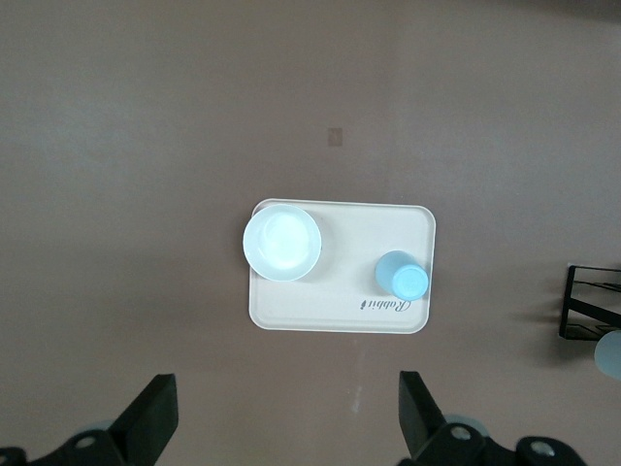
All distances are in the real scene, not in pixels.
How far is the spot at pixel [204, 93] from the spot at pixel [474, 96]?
44.1 cm
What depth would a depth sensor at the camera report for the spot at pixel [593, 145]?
63.1 cm
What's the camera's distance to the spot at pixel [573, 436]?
68.2 cm
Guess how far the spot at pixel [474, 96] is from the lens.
61.5 cm
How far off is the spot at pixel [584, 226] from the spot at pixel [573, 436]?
38.4 cm
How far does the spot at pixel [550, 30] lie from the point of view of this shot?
60.9 cm
